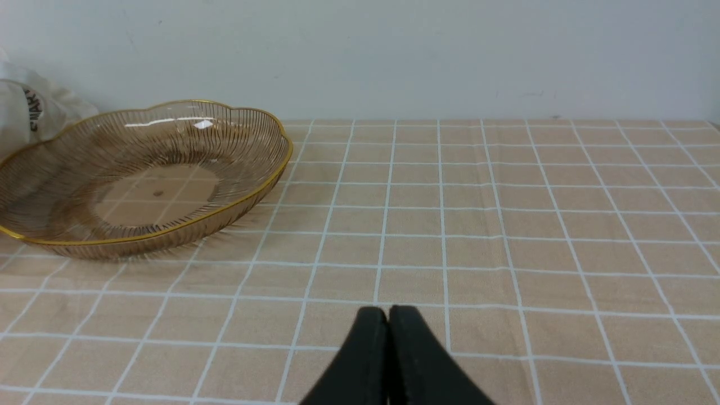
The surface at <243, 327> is 0 millimetres above the work surface.
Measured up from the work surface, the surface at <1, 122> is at 62 millimetres.
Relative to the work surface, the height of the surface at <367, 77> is 50 millimetres.
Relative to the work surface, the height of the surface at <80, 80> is 47 millimetres.
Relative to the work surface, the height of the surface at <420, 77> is 50 millimetres.
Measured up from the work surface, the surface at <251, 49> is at 82 millimetres.
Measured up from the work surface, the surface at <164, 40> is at 92 millimetres.
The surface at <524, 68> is 59 millimetres above the work surface.
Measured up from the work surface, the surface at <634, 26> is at 103 millimetres.
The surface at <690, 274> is 0 millimetres above the work surface.
